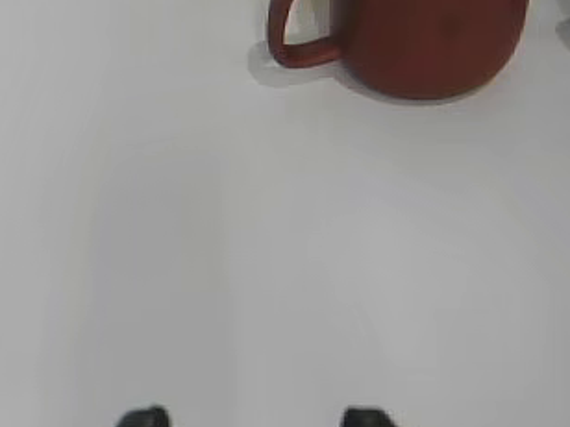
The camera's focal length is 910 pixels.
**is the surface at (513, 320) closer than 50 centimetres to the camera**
yes

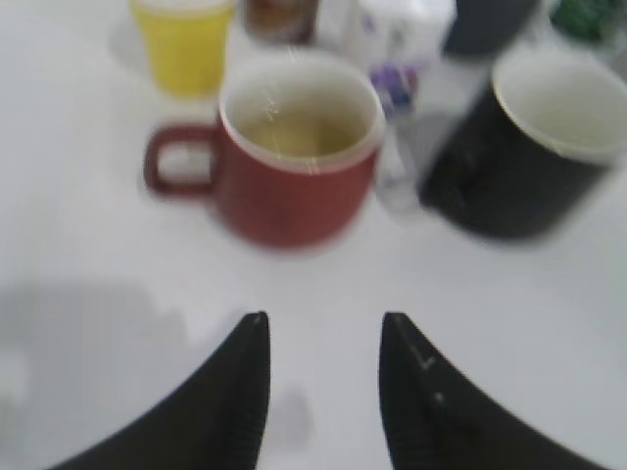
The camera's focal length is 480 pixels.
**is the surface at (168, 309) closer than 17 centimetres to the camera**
no

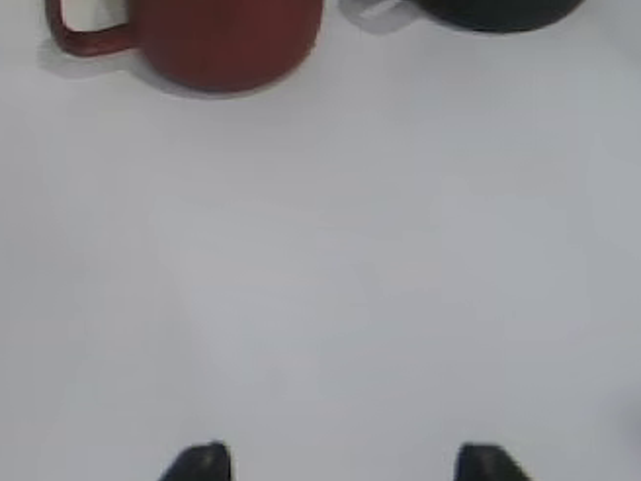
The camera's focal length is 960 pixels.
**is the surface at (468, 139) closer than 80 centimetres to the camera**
yes

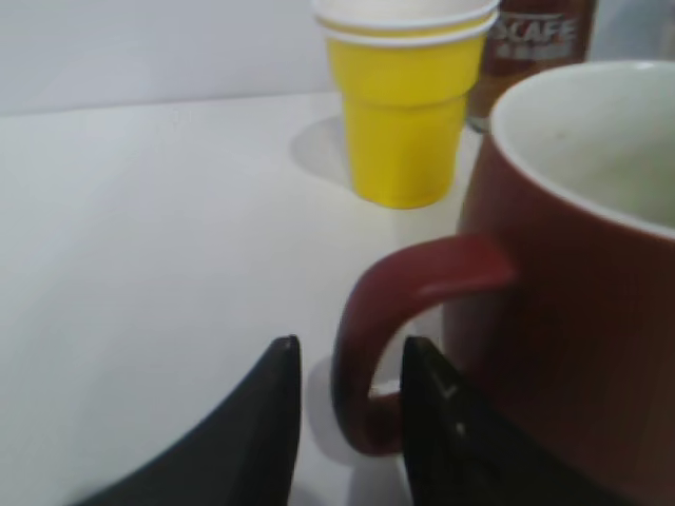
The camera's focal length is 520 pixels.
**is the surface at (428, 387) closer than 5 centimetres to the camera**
no

